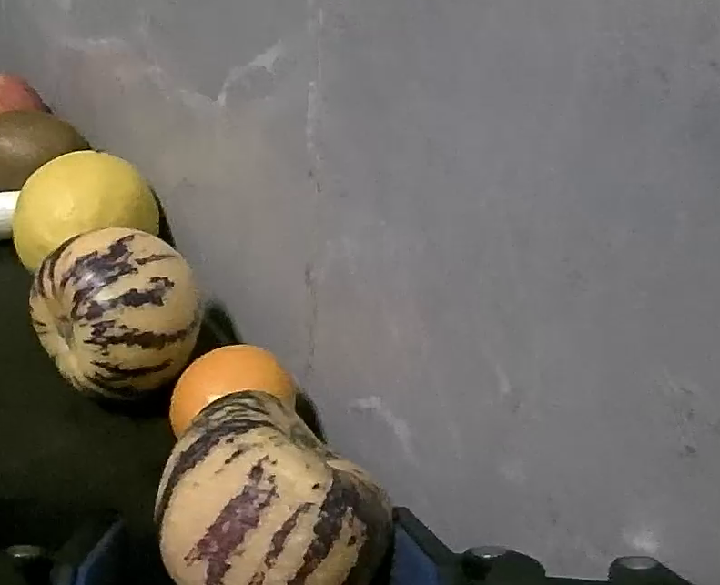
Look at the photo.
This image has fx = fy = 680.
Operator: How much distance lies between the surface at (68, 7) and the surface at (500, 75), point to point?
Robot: approx. 0.253 m
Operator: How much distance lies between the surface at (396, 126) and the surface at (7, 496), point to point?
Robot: approx. 0.146 m
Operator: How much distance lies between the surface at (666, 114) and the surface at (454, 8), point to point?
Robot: approx. 0.043 m
